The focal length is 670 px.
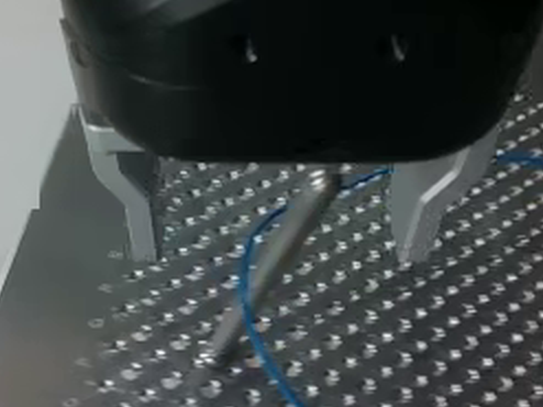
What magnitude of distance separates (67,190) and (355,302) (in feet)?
0.565

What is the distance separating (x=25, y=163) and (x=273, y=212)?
0.144 meters

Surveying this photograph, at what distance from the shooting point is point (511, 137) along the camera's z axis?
0.489 meters

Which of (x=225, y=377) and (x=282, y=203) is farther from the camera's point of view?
(x=282, y=203)

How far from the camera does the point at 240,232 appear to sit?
0.380m

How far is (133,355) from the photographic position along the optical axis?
1.064ft

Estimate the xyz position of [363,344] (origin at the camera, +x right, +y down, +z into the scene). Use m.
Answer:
(0.050, 0.077, 0.366)

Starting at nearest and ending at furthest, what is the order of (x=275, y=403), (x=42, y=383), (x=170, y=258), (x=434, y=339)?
(x=42, y=383), (x=275, y=403), (x=170, y=258), (x=434, y=339)

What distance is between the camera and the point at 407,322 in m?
0.383

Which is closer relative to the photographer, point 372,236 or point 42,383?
point 42,383

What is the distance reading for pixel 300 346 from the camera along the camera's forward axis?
353 mm

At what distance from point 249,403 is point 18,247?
0.466 ft

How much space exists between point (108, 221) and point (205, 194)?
0.059 meters

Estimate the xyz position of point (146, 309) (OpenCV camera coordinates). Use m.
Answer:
(-0.064, 0.054, 0.339)

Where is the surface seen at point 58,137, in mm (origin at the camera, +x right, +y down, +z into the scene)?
(-123, -38, 380)

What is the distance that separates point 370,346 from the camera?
36.8 centimetres

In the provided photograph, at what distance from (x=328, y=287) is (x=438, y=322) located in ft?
0.218

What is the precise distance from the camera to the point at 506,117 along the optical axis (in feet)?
1.633

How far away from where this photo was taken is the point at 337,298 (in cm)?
37.6

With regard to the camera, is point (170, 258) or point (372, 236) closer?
point (170, 258)

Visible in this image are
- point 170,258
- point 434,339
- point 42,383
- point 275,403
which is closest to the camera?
point 42,383

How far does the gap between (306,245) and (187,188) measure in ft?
0.252

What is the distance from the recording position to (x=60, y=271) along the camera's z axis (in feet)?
1.102
